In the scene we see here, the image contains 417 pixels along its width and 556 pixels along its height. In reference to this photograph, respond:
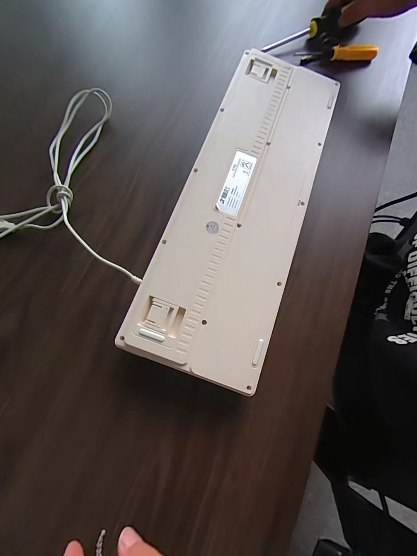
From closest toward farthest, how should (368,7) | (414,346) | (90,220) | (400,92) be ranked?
(414,346) < (90,220) < (368,7) < (400,92)

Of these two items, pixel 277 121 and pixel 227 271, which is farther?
pixel 277 121

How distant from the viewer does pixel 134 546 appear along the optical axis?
165 millimetres

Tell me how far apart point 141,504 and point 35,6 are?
2.719 feet

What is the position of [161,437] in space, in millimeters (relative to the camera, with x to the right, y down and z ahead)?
(-45, 154, 239)

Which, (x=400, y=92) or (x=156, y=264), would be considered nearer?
(x=156, y=264)

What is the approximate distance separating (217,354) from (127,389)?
3.90 inches

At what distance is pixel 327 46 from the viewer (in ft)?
1.295

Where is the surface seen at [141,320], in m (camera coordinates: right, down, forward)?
(-0.062, 0.040, 0.231)

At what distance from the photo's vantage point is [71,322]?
0.262 meters

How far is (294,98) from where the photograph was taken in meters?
0.318

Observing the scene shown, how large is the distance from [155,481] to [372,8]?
61.9cm

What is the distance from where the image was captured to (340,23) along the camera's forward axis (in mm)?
380

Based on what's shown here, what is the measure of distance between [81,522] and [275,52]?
0.625 m

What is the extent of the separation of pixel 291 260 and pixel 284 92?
22.4cm

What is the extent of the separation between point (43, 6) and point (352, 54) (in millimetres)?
577

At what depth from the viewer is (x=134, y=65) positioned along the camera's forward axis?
0.601 m

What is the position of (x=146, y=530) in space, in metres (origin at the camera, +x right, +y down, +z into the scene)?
(-0.052, 0.214, 0.211)

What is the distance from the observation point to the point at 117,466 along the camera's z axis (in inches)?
9.12

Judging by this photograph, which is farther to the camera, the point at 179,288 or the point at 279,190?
the point at 279,190

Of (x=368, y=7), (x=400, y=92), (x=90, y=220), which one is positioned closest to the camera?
(x=90, y=220)

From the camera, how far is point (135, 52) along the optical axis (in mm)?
553

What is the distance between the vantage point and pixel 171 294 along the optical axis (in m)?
0.238
